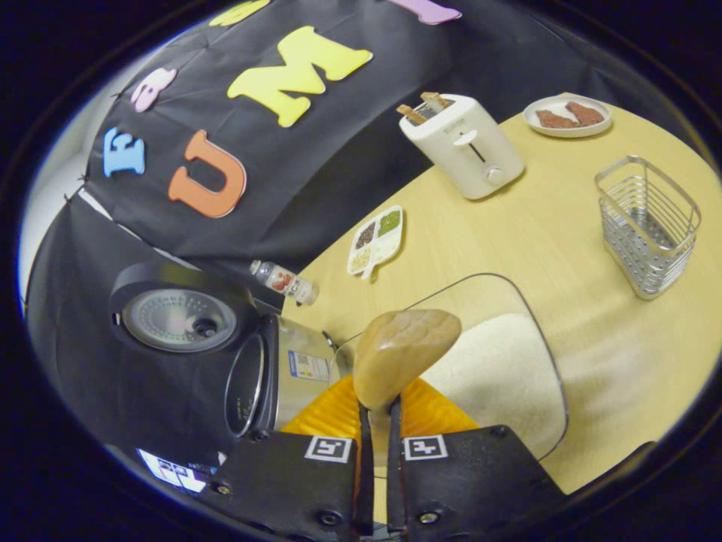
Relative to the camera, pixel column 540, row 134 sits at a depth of 29.2 centimeters.
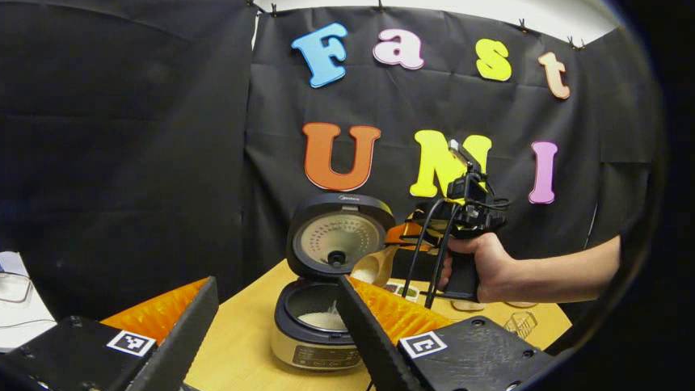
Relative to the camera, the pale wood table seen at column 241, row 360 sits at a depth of 38.5 centimeters.
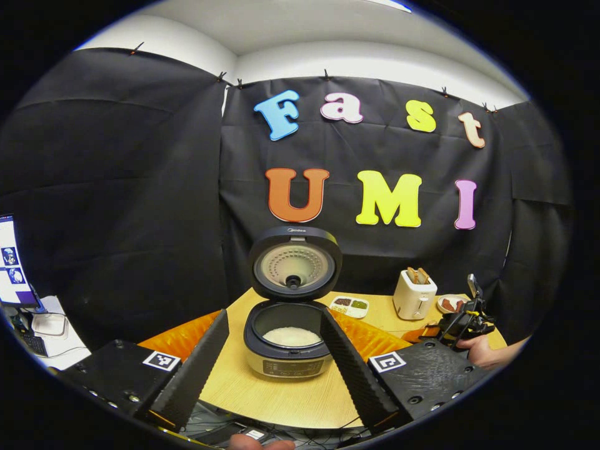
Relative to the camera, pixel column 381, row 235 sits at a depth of 88.6 centimeters.
